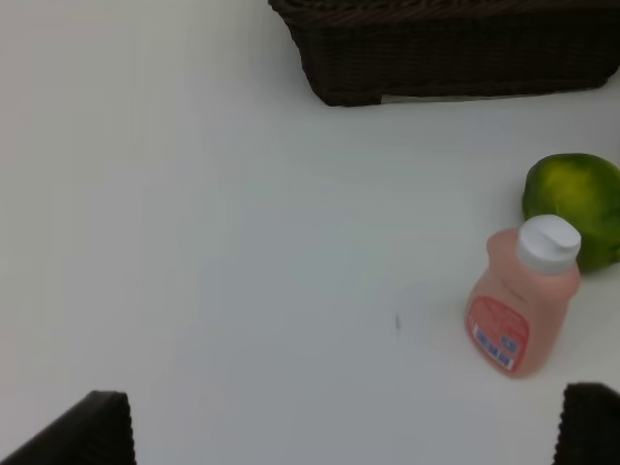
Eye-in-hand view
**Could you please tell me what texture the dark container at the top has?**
It has a woven, wicker-like texture.

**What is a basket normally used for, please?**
Holding or carrying things.

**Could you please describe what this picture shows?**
A pale tabletop holds a small pink bottle with a white cap next to a round green object, with a dark woven basket at the top and dark gripper tips at the bottom corners.

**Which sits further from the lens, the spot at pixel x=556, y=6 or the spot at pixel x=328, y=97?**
the spot at pixel x=328, y=97

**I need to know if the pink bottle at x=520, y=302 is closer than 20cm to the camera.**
nope

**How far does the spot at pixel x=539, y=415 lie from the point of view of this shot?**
37.2cm

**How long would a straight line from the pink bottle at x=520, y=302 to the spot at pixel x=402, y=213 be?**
14.0cm

